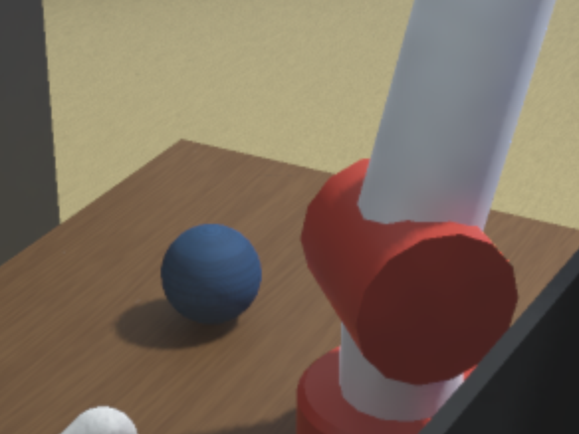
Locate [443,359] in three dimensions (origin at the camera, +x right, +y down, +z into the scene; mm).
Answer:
(71, 66, 703)

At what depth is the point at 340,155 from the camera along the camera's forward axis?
104.33 inches

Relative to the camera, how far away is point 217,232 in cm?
85.6

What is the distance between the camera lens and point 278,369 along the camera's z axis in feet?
2.740

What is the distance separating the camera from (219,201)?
101.5cm

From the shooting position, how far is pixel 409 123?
2.214 feet

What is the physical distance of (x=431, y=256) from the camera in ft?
2.216

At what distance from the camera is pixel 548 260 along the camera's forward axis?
944 millimetres

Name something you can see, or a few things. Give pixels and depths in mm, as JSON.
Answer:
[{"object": "ball", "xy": [211, 274], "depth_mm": 843}]

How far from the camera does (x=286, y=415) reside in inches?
31.36
